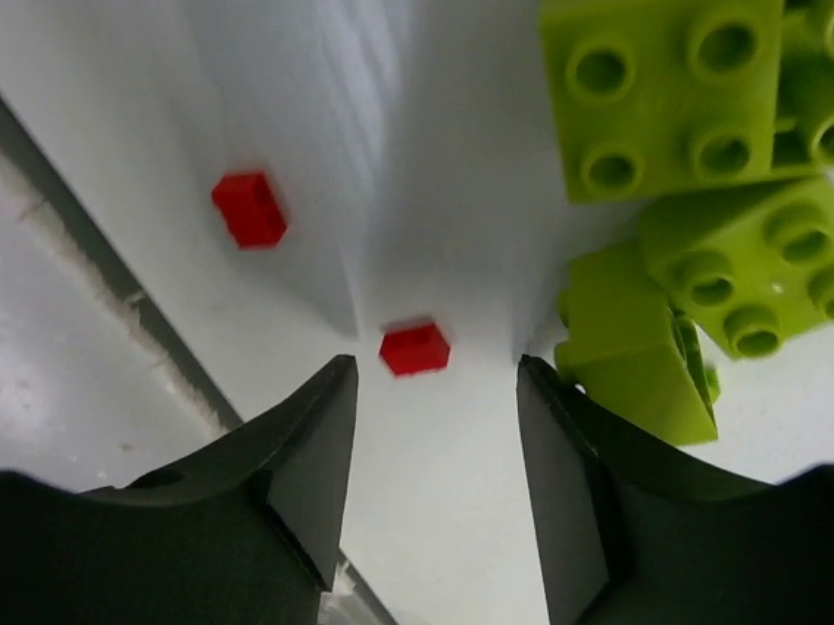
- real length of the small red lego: 1.8 centimetres
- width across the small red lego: 1.2 centimetres
